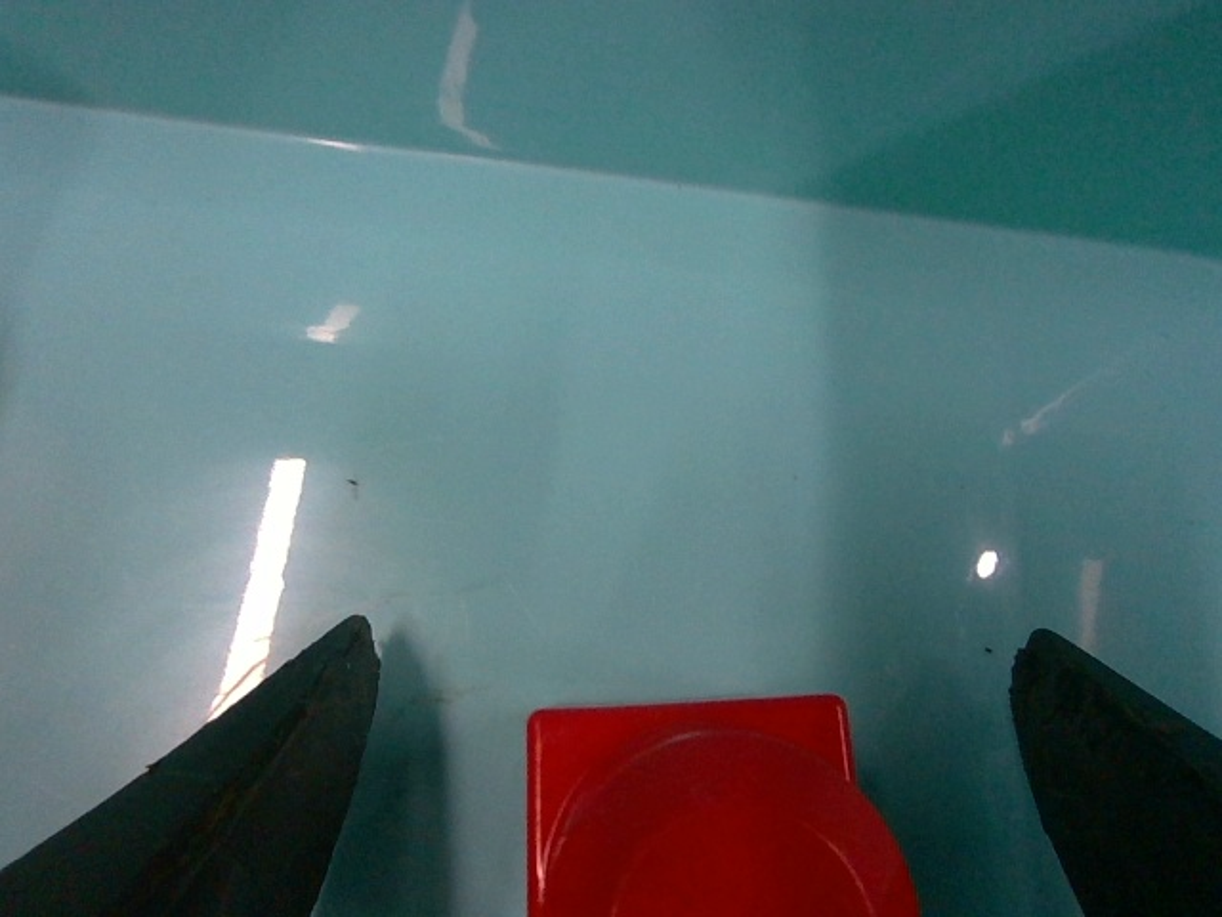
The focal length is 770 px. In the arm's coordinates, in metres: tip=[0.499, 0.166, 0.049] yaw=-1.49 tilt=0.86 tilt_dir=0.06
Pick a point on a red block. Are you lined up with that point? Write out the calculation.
Red block: at (697, 814)
Spot straight below the gripper: (690, 654)
Offset right in the picture ≈ -0.002 m
Offset up in the picture ≈ -0.018 m
Picture right, in the arm's axes = (cos(yaw), sin(yaw)) = (cos(-1.49), sin(-1.49)) = (0.081, -0.997)
Picture up, in the arm's axes = (-sin(yaw), cos(yaw)) = (0.997, 0.081)
Move = offset right × picture right + offset up × picture up = -0.002 × (0.081, -0.997) + (-0.018) × (0.997, 0.081) = (-0.018, 0.001) m
New position = tip + move = (0.499, 0.166) + (-0.018, 0.001) = (0.481, 0.167) m
Distance to move = √((-0.018)² + 0.001²) = 0.018 m
Lined up (within 0.02 m)? 0.018 < 0.02, so yes
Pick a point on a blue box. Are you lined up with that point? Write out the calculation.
Blue box: at (613, 384)
Spot straight below the gripper: (690, 654)
Offset right in the picture ≈ -0.011 m
Offset up in the picture ≈ 0.040 m
Picture right, in the arm's axes = (cos(yaw), sin(yaw)) = (cos(-1.49), sin(-1.49)) = (0.081, -0.997)
Picture up, in the arm's axes = (-sin(yaw), cos(yaw)) = (0.997, 0.081)
Move = offset right × picture right + offset up × picture up = -0.011 × (0.081, -0.997) + 0.040 × (0.997, 0.081) = (0.039, 0.014) m
New position = tip + move = (0.499, 0.166) + (0.039, 0.014) = (0.538, 0.180) m
Distance to move = √(0.039² + 0.014²) = 0.041 m
Lined up (within 0.02 m)? 0.041 ≥ 0.02, so no
